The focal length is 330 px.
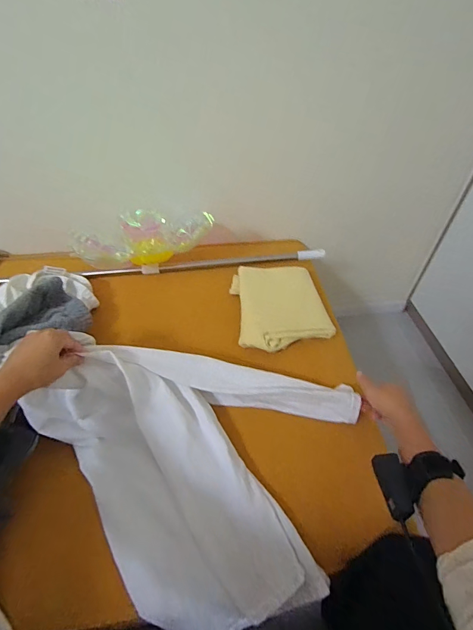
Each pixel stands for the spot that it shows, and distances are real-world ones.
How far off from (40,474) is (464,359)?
110.7cm

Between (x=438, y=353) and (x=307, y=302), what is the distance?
66.1cm

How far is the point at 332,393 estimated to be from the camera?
589 millimetres

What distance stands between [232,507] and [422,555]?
9.97 inches

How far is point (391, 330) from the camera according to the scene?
1249mm

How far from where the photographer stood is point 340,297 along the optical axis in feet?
4.039

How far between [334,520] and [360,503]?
0.151ft

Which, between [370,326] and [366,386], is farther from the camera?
[370,326]

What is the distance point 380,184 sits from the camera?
37.24 inches

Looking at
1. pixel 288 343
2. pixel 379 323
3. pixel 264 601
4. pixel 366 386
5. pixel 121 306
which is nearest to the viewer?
pixel 264 601

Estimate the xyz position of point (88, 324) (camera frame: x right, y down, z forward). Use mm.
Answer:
(-283, 15, 669)

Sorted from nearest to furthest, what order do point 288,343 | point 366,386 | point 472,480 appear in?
point 366,386, point 288,343, point 472,480

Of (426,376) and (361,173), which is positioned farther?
(426,376)

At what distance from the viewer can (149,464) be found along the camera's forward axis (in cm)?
52.9

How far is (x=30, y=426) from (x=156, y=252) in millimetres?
386

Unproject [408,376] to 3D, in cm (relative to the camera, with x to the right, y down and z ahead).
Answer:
(62.5, 21.7, 119.8)

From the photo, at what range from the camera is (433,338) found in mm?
1127

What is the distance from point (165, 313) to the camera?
76.4cm

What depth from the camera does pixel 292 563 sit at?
0.472m

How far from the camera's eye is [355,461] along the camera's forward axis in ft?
1.791

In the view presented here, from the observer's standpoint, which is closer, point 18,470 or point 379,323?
point 18,470

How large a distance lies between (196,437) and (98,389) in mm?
167

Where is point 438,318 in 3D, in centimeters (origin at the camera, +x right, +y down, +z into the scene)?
(68.7, 0.9, 109.9)
